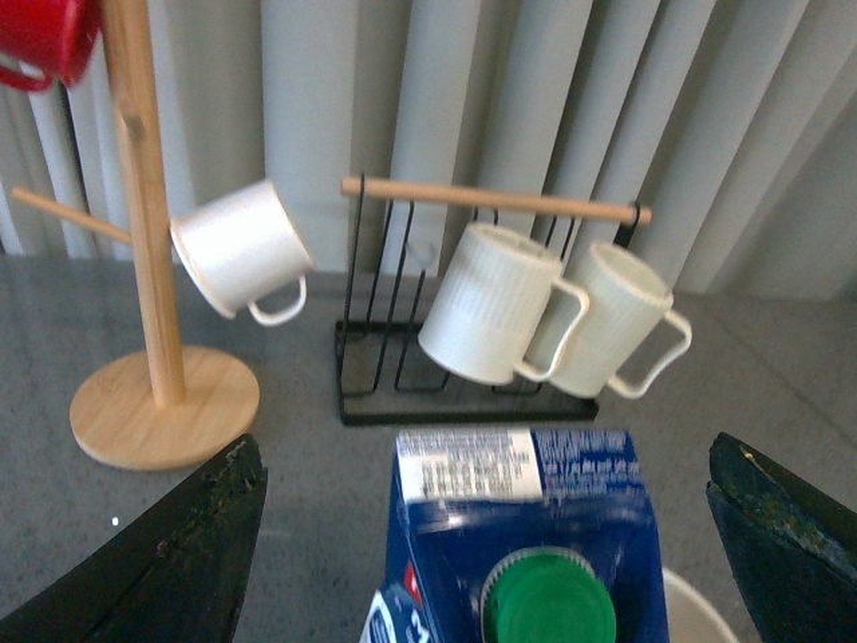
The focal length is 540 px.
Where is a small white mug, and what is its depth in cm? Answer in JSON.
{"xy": [244, 249], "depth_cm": 32.6}
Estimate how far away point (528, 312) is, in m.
0.382
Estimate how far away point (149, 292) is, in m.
0.338
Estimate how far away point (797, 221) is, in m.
0.748
